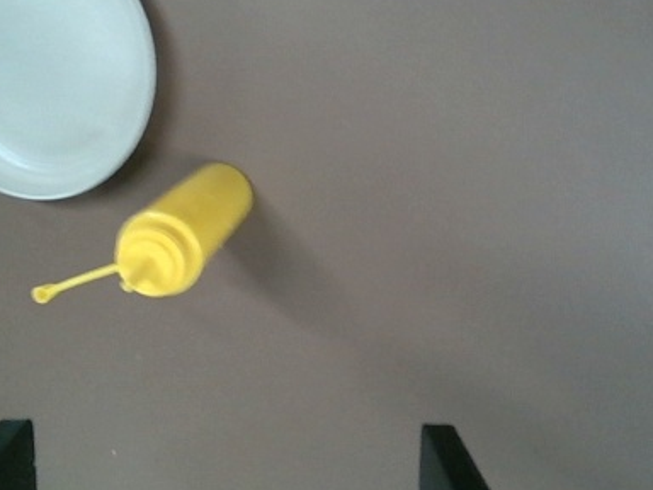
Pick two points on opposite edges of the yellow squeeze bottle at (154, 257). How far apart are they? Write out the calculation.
True size ≈ 4.6 cm
Endpoints: (128, 221), (179, 291)
Size in pixels = √((179 − 128)² + (291 − 221)²) = 87 px
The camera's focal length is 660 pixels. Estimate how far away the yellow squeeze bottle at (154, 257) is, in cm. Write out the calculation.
Distance from the camera = focal length × true size ÷ size in pixels = 660 × 4.6 ÷ 87 = 34.9 cm
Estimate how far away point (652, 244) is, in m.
0.431
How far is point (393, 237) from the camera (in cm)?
46.6
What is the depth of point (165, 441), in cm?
55.1
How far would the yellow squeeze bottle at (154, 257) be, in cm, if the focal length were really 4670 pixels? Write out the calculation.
Distance from the camera = focal length × true size ÷ size in pixels = 4670 × 4.6 ÷ 87 = 246.9 cm
